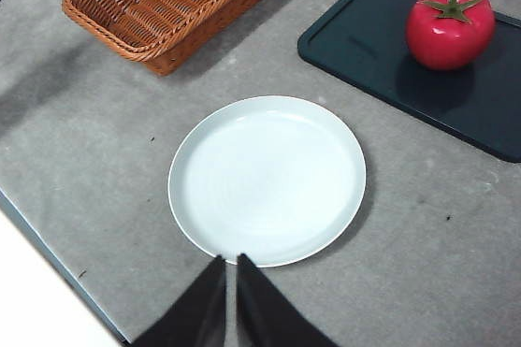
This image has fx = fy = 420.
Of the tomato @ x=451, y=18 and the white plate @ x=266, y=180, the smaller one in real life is the tomato.
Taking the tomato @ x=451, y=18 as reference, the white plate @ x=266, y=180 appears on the left side in the photo.
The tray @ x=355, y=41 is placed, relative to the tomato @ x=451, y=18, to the left in this shot.
